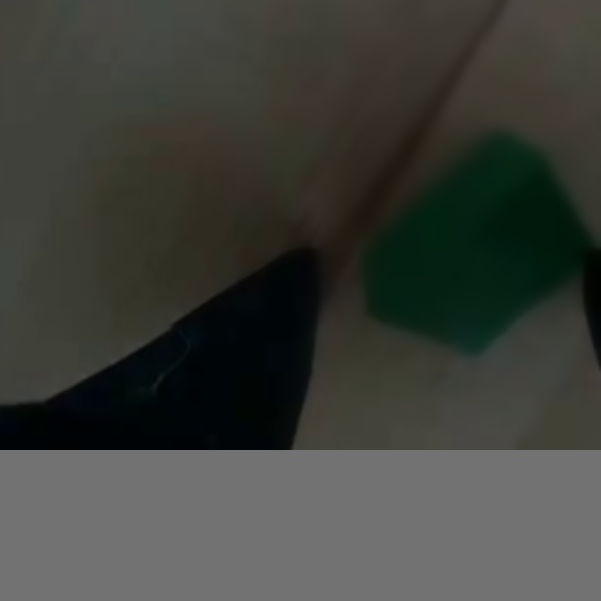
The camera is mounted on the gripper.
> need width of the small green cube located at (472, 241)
The small green cube located at (472, 241): about 3.7 cm.
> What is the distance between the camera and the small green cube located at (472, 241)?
It's about 10.6 cm away.
